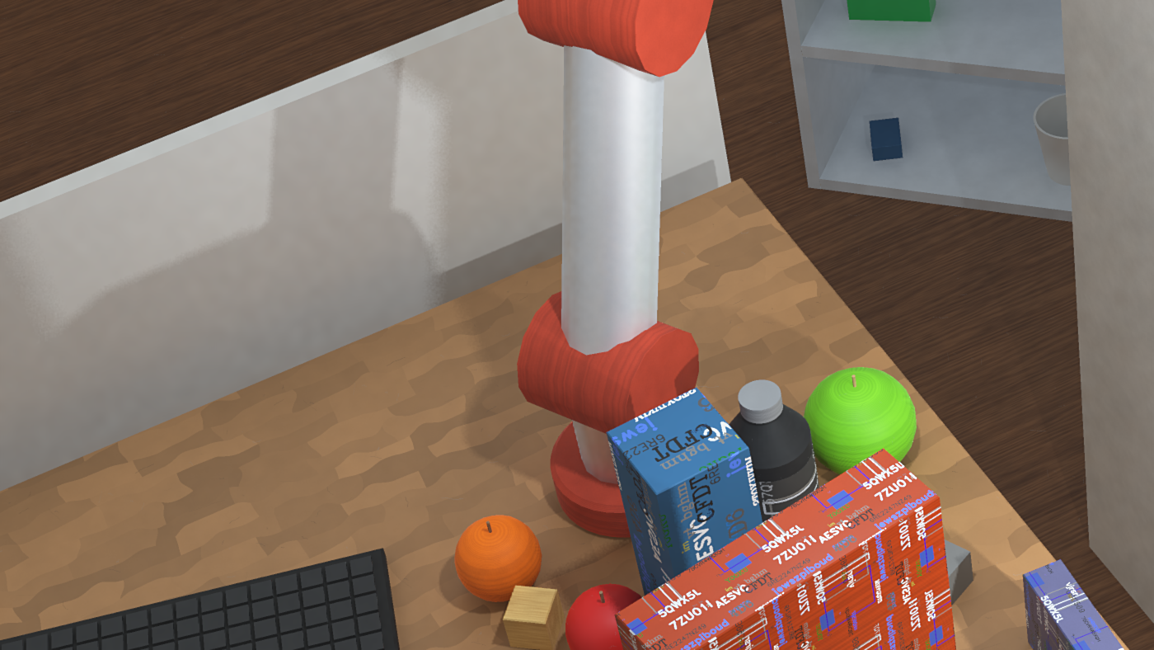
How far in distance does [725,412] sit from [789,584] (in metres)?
0.548

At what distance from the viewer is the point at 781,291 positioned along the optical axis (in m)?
2.056

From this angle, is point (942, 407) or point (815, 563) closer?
point (815, 563)

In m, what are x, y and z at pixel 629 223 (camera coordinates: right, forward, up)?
(0.036, 1.756, 0.069)

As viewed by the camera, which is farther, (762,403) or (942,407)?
(942,407)

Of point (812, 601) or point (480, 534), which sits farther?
point (480, 534)

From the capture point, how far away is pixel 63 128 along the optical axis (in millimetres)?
3550

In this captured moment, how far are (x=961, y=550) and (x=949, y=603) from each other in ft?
0.901

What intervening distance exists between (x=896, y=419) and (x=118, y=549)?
1.993ft

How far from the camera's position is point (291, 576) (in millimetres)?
1899

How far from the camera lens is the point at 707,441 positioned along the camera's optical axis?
1677 millimetres

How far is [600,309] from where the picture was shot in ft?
5.866

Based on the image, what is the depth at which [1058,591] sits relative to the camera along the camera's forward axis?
169.3 centimetres

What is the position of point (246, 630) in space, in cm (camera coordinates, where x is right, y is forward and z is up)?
(-24.1, 186.7, -22.3)

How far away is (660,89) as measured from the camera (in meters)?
1.728

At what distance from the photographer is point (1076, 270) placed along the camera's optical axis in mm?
2423

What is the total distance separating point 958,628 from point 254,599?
0.516 metres
